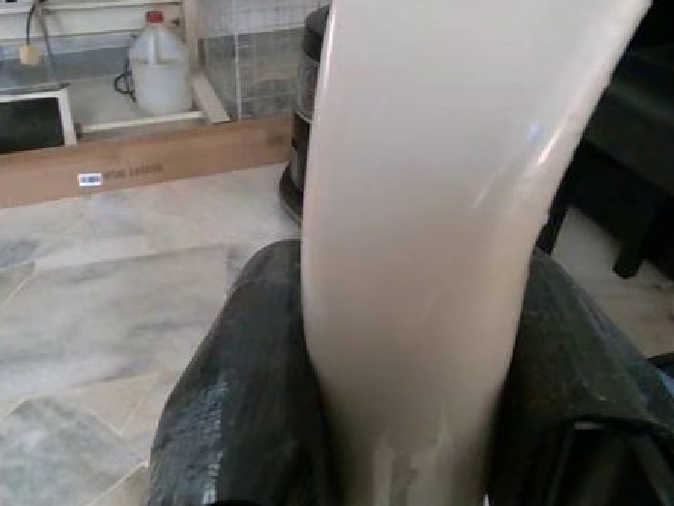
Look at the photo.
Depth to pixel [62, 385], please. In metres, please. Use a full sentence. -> Pixel [62, 385] is at a depth of 0.932 m.
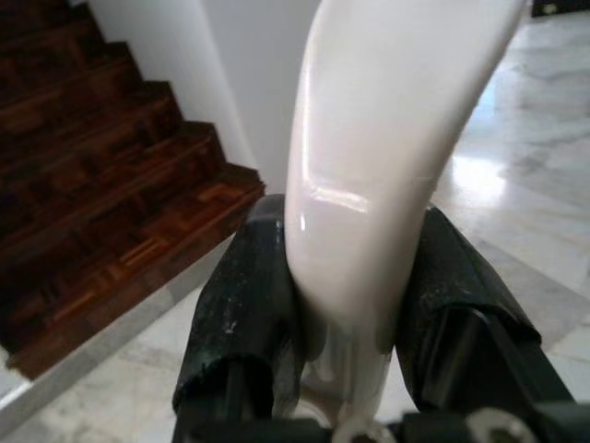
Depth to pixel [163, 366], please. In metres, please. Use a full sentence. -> Pixel [163, 366] is at a depth of 1.019 m.
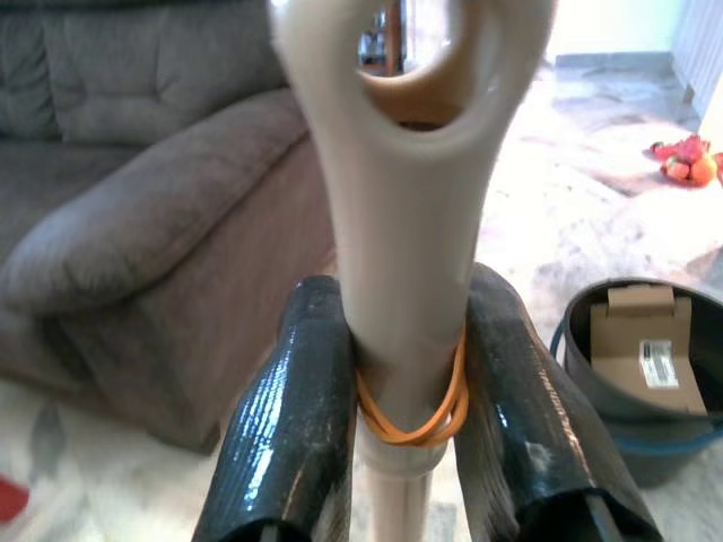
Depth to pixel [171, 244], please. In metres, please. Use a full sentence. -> Pixel [171, 244] is at a depth of 0.670 m.
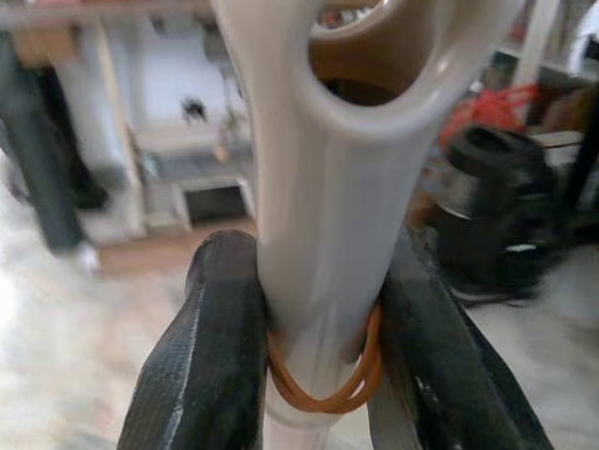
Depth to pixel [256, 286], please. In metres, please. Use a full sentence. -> Pixel [256, 286] is at a depth of 0.077 m.
